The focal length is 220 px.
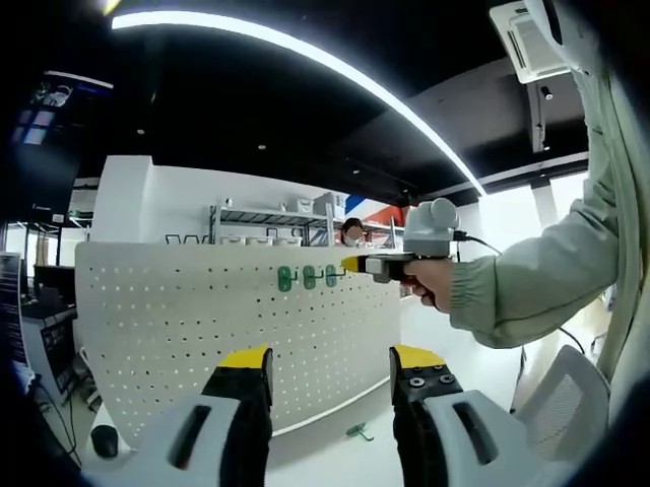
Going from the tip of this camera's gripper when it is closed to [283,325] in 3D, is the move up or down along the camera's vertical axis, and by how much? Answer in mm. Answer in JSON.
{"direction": "down", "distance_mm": 84}

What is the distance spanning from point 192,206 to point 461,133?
13.470 ft

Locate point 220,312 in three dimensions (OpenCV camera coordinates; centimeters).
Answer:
(-16.4, 9.9, 28.5)

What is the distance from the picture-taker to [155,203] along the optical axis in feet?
6.75

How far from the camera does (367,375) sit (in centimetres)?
45.8

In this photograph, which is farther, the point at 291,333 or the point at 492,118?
the point at 492,118

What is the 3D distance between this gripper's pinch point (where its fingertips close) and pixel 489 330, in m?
0.19

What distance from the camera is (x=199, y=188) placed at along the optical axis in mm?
2462

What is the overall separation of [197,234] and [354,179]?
2.83 meters

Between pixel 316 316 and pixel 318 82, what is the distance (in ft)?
7.58

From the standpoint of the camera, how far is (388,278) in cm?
29.9

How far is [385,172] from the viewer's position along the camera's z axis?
12.448ft

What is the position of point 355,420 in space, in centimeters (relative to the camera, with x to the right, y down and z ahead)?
(5.6, 36.0, 33.7)

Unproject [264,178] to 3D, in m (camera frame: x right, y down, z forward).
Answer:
(-1.004, -1.079, 3.118)

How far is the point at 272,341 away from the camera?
32.9 cm

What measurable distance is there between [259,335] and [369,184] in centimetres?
410.6

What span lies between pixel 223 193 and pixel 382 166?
2688 millimetres

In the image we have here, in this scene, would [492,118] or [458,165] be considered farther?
[458,165]

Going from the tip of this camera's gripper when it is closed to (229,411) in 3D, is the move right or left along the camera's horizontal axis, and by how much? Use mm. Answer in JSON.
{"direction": "left", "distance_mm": 29}

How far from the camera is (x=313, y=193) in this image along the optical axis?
3.65 metres

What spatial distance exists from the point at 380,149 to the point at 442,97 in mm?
1360

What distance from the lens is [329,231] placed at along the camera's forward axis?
2937 mm

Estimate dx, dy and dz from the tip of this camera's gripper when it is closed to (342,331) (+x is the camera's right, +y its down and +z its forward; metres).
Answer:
(0.031, 0.125, 0.302)

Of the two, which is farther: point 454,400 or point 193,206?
point 193,206

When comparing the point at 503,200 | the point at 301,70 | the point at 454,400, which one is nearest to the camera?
the point at 454,400

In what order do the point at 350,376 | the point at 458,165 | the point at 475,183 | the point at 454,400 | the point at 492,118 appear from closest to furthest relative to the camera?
the point at 454,400, the point at 350,376, the point at 492,118, the point at 458,165, the point at 475,183

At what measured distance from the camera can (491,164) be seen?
3.38 m
